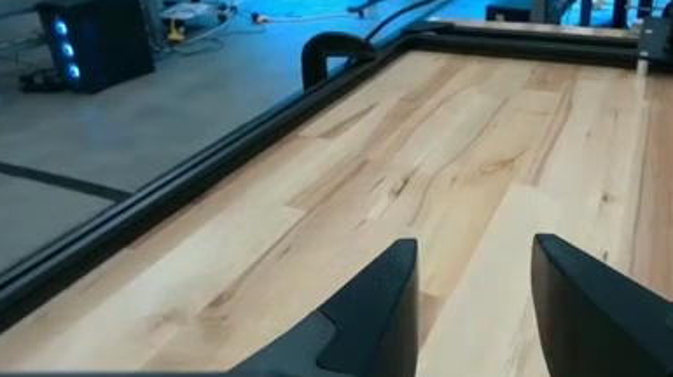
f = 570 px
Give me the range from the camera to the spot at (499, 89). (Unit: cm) 62.2 centimetres.
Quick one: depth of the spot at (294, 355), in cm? 6.4 centimetres.
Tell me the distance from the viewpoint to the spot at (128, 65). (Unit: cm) 326.3 centimetres.
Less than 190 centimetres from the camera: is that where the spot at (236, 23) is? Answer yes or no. No.
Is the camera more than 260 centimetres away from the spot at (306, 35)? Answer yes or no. Yes.
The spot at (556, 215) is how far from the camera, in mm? 395 millimetres.
